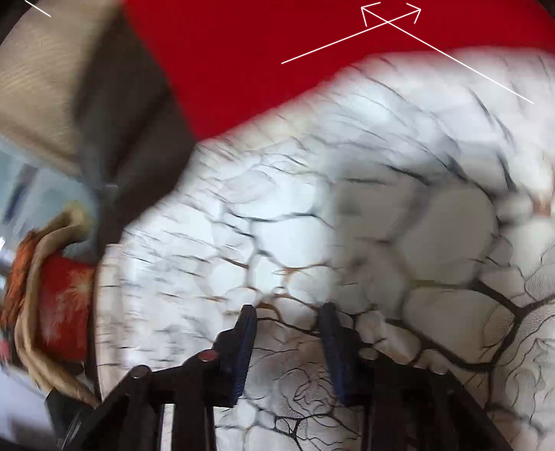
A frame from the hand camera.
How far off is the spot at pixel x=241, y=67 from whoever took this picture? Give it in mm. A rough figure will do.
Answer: 221
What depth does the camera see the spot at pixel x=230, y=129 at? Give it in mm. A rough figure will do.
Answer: 260
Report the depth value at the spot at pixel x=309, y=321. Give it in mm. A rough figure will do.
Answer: 118
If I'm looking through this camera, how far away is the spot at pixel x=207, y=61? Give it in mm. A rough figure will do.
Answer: 226
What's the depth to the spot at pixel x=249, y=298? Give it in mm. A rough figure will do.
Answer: 144
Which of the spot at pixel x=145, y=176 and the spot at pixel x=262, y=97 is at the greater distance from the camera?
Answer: spot at pixel x=145, y=176
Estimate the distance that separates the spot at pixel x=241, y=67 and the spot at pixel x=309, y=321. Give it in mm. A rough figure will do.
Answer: 262
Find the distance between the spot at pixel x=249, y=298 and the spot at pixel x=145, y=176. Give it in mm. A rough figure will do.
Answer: 370
